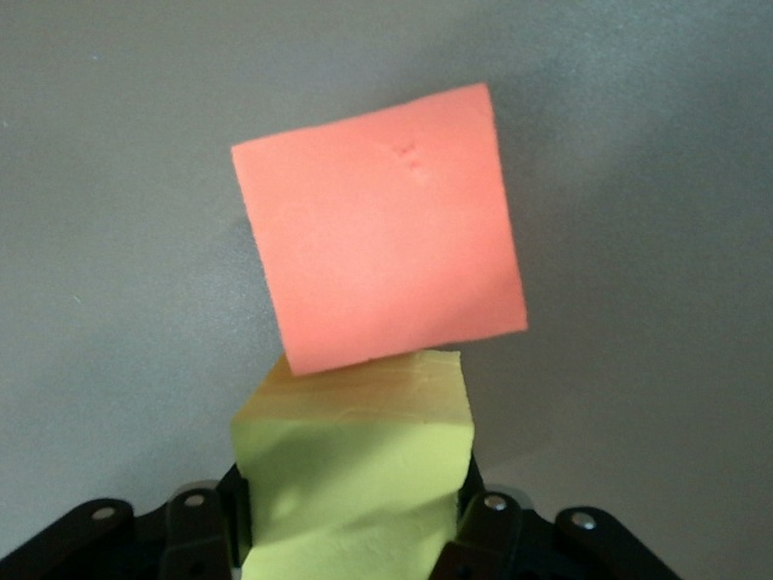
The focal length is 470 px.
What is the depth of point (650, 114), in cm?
15.7
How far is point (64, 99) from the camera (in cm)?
17.2
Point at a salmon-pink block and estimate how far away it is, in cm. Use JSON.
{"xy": [377, 210], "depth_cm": 11.2}
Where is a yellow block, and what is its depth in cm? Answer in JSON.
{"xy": [353, 453], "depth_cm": 12.0}
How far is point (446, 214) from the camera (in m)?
0.111
